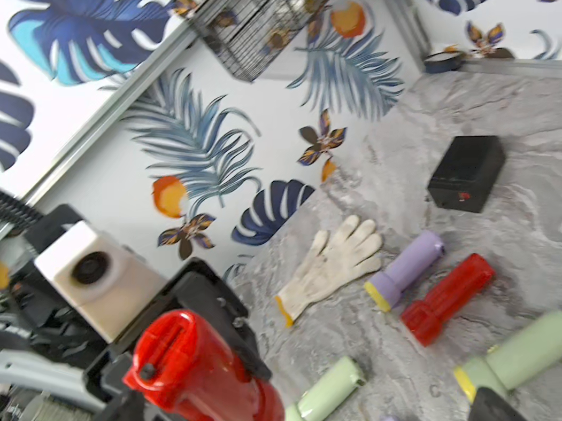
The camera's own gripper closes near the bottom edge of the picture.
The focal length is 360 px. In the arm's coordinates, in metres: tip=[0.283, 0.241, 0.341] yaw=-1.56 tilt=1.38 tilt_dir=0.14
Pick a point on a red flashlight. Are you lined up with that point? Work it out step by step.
Red flashlight: pixel (187, 371)
Where the gripper would land if lowered vertically: below the picture
Gap right in the picture ≈ -0.068 m
Gap up in the picture ≈ 0.032 m
Picture right, in the arm's axes = (cos(yaw), sin(yaw)) = (cos(-1.56), sin(-1.56)) = (0.011, -1.000)
Picture up, in the arm's axes = (-sin(yaw), cos(yaw)) = (1.000, 0.011)
Move = gap right × picture right + gap up × picture up = -0.068 × (0.011, -1.000) + 0.032 × (1.000, 0.011) = (0.031, 0.068) m
Goal = tip + move = (0.283, 0.241) + (0.031, 0.068) = (0.314, 0.309) m
Length of the move = √(0.031² + 0.068²) = 0.075 m
Lined up (within 0.02 m)? 0.075 ≥ 0.02, so no
